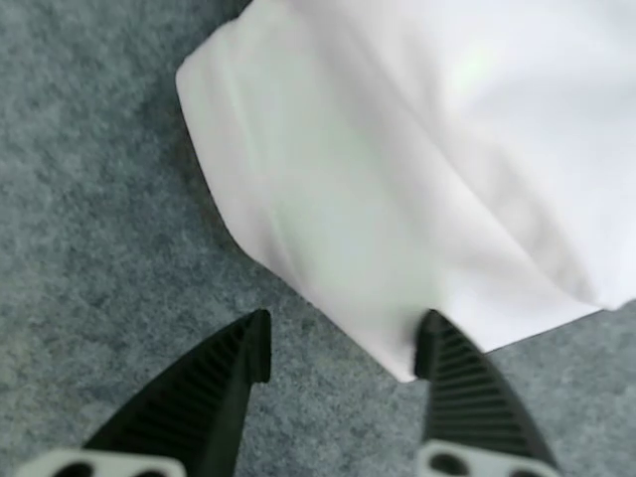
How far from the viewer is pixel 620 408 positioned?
14.1cm

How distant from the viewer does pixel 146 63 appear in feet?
0.44

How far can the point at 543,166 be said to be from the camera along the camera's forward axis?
0.432 ft

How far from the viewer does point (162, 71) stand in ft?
0.44

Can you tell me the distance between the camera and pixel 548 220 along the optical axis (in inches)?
5.15

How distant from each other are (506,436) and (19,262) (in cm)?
14.1

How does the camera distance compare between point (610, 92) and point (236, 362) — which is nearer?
point (236, 362)

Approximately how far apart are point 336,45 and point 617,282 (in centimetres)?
10.7

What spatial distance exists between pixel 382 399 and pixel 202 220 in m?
0.08

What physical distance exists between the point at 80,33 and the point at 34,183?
0.155 ft

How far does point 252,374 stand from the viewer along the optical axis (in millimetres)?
114

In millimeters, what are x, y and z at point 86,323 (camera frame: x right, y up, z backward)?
(-70, -28, -141)

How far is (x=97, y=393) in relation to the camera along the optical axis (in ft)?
0.47

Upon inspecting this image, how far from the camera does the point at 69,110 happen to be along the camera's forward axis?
13.7 centimetres

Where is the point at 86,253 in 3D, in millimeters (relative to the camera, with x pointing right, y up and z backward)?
(-69, -6, -139)

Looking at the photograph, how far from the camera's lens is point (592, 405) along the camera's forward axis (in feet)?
0.46

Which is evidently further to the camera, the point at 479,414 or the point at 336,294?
the point at 336,294

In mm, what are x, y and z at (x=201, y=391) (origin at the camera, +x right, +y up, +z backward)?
(-23, -32, -94)

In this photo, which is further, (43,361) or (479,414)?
(43,361)

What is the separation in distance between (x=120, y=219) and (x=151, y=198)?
0.038 feet

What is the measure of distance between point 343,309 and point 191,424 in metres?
0.06
